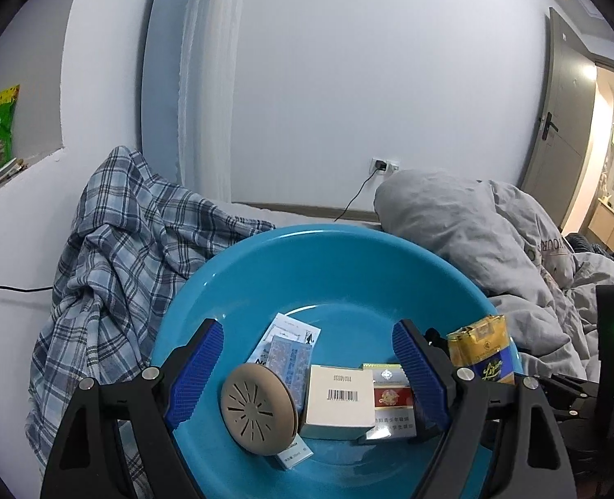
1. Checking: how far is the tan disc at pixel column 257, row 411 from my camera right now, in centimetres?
Looks like 16.2 cm.
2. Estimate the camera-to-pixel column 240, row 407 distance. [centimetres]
17.1 cm from the camera.
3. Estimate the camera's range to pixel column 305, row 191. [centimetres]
Estimated at 138.5 cm.
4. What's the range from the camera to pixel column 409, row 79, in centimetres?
101.7 cm from the camera.
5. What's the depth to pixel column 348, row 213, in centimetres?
I'd estimate 148.6 cm.
